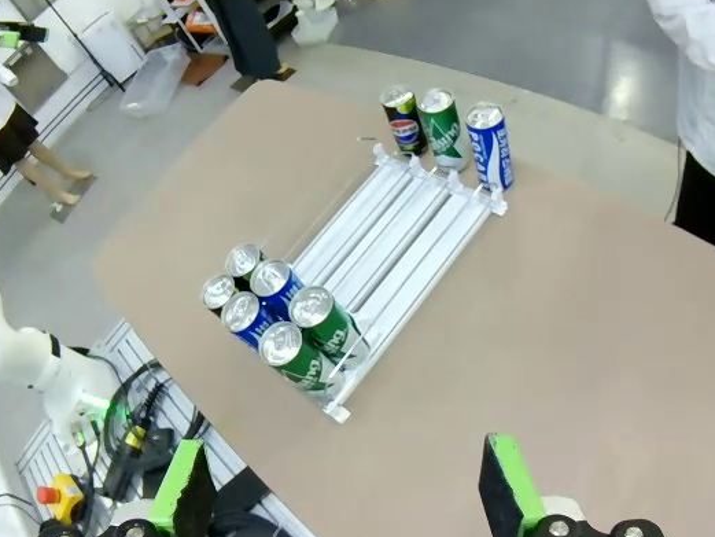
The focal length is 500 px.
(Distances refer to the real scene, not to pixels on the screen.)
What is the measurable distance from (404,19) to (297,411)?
2.651 metres

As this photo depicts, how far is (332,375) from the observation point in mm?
596

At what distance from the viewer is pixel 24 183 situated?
11.427ft

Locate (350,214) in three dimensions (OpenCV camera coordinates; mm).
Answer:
(-11, -84, 778)

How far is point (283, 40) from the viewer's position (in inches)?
119.25

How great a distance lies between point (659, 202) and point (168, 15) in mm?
3172

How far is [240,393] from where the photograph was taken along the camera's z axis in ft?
2.251

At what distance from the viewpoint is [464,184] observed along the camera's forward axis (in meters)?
0.744

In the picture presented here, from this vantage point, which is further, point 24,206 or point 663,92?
point 24,206

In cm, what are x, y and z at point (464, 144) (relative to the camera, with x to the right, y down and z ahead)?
(16.1, -18.7, 72.9)

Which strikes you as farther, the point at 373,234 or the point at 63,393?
the point at 63,393

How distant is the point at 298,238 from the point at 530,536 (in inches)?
28.78

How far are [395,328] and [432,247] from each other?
5.15 inches

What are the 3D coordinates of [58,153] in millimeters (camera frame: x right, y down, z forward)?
(-2414, -957, 3469)

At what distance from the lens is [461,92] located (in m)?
2.175

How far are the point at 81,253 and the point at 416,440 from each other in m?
2.606

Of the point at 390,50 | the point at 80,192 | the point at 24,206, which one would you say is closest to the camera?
the point at 390,50

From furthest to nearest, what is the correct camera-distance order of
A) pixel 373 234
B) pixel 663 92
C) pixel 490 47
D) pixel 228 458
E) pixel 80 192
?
pixel 80 192, pixel 490 47, pixel 663 92, pixel 228 458, pixel 373 234

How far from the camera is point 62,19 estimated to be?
3.126 metres

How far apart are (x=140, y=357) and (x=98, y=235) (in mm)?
1930

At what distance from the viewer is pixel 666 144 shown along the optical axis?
166.5 cm

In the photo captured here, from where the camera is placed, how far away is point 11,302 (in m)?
2.628
